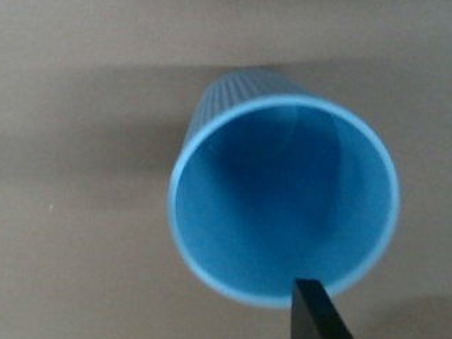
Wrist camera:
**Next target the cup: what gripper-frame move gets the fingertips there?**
right by 2.8 inches, up by 0.4 inches, forward by 4.5 inches

